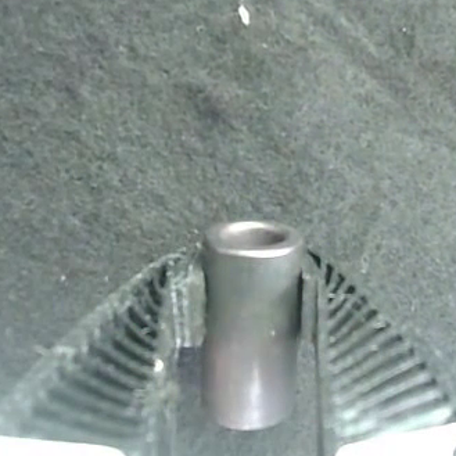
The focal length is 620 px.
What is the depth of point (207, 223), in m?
0.136
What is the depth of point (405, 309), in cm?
14.4
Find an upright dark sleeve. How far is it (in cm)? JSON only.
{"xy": [250, 336], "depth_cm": 11.5}
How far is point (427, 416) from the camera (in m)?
0.085
